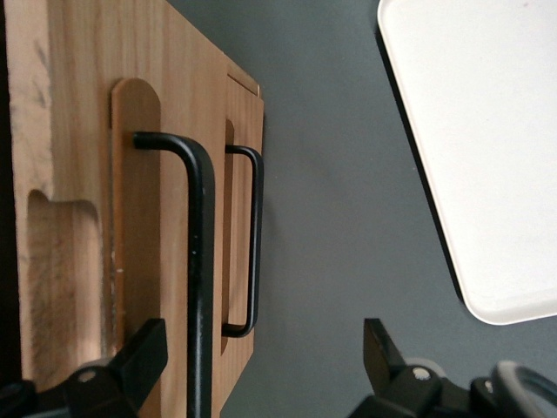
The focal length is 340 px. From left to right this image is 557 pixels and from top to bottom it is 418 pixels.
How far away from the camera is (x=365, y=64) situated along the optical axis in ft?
1.22

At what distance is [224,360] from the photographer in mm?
321

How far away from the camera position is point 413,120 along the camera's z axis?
14.40 inches

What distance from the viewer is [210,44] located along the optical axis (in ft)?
0.71

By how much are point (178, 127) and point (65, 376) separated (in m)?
0.12

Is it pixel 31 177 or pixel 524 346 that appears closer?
pixel 31 177

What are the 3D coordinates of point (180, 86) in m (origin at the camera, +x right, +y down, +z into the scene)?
(-0.054, -0.066, 0.178)

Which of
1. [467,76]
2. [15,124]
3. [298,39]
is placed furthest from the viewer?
[298,39]

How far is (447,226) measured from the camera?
373mm

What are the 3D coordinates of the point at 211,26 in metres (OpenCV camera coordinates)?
(-0.085, -0.221, 0.402)

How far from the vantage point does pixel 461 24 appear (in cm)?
34.5

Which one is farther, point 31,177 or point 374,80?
point 374,80

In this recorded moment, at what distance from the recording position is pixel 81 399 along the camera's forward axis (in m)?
0.09

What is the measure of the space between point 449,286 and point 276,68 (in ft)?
1.05

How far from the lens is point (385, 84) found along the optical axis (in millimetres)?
368

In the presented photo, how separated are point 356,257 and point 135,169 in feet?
1.02

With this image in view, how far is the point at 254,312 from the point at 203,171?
200 millimetres
